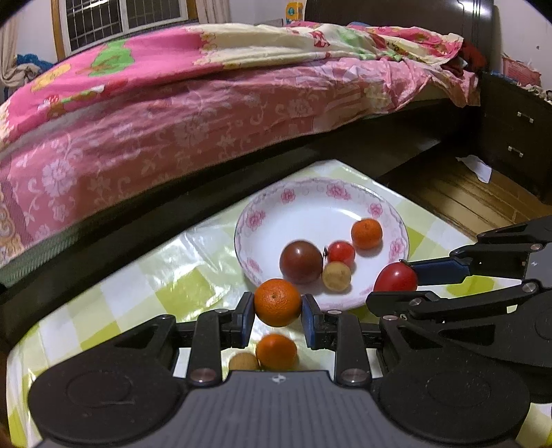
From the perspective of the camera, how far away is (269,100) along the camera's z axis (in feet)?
1.011

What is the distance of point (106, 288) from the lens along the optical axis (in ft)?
0.818

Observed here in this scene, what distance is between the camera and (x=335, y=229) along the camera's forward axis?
11.73 inches

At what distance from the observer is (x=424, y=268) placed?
15.6 cm

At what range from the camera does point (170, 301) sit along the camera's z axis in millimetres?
247

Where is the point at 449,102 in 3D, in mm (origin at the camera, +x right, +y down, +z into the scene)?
(624, -497, 678)

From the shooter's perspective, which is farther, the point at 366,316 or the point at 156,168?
the point at 156,168

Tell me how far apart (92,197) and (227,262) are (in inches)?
6.79

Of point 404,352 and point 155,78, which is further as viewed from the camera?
point 155,78

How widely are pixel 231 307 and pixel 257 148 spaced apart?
0.209 metres

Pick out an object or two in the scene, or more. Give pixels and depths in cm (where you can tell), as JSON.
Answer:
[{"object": "small tan fruit", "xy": [243, 362], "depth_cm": 18.7}, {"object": "dark dresser", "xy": [514, 138]}]

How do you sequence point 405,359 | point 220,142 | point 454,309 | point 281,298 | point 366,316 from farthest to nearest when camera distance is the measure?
point 220,142, point 366,316, point 281,298, point 454,309, point 405,359

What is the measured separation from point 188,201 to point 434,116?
78.0cm

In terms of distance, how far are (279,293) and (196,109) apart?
237 millimetres

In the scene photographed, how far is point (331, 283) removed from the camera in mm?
230

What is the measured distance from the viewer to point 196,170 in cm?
29.9

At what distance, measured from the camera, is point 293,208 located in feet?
1.052

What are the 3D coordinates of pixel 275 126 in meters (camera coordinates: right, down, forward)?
(-0.004, -0.156, 0.334)
